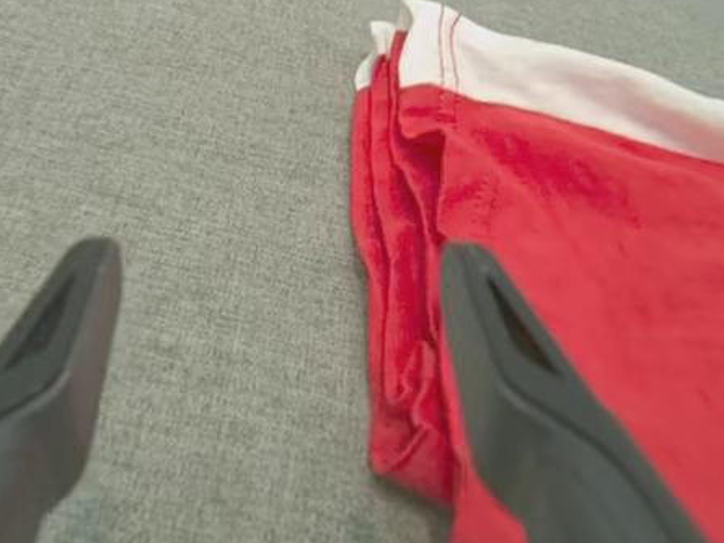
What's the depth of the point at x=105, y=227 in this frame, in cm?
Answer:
17.3
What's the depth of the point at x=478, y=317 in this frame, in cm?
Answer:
9.3
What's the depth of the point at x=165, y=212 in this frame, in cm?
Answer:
18.1
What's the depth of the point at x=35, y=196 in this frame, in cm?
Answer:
17.3
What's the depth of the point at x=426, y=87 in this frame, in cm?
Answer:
21.3
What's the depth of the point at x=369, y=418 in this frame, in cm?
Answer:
16.2
